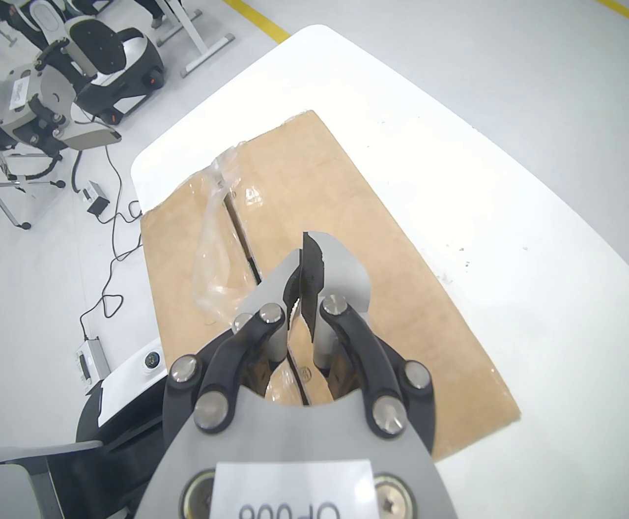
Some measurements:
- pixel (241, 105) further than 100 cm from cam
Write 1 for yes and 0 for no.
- 0
